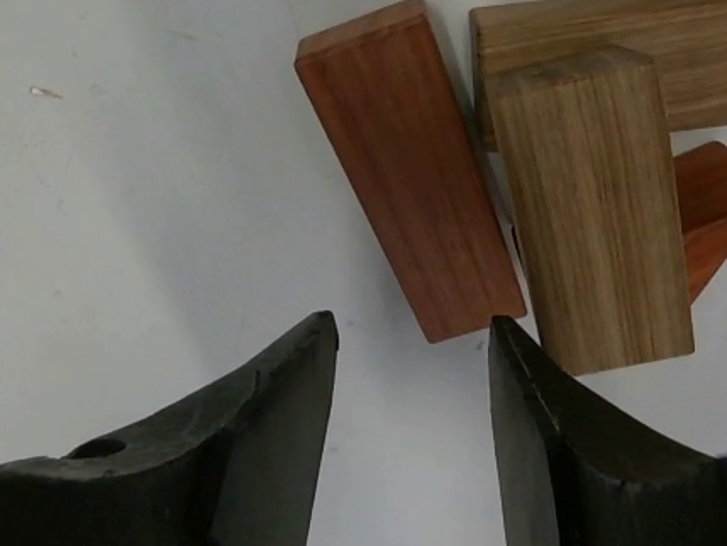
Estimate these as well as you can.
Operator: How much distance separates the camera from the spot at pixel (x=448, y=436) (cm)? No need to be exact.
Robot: 24
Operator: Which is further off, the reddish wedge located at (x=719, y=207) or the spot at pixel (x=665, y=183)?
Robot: reddish wedge located at (x=719, y=207)
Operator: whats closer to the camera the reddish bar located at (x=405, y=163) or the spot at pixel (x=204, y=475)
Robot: spot at pixel (x=204, y=475)
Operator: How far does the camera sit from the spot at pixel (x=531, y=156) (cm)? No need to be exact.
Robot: 12
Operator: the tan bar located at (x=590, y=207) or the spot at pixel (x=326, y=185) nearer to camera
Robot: tan bar located at (x=590, y=207)
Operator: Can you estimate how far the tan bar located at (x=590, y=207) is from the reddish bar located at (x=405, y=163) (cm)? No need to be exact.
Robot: 5
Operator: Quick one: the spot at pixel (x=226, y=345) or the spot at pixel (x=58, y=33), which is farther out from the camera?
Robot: spot at pixel (x=226, y=345)
